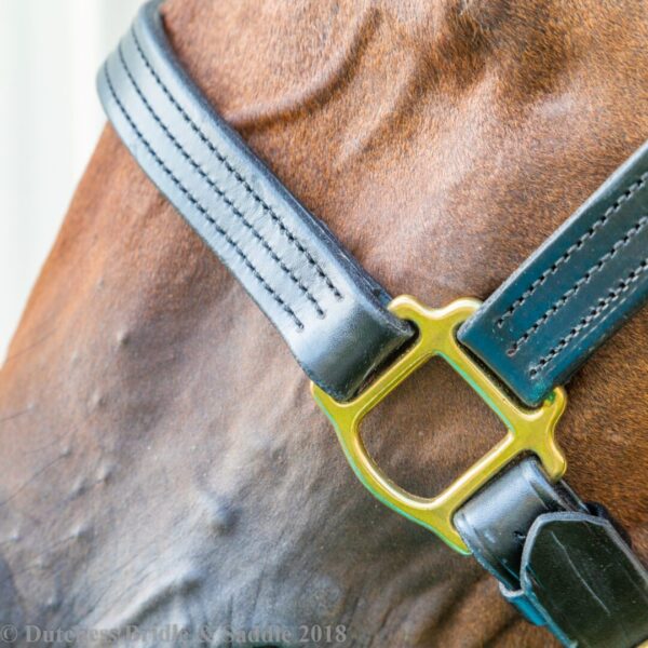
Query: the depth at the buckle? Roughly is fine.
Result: I'd estimate 389 mm.
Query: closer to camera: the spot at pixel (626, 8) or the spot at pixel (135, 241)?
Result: I'd say the spot at pixel (626, 8).
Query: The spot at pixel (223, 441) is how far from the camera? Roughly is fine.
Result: Depth: 434 mm.
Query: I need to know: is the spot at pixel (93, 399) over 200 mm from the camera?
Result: Yes.
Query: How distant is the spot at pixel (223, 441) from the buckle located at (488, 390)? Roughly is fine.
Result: About 87 mm, straight-line.
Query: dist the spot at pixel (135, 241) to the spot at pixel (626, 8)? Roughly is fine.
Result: It's about 160 mm.
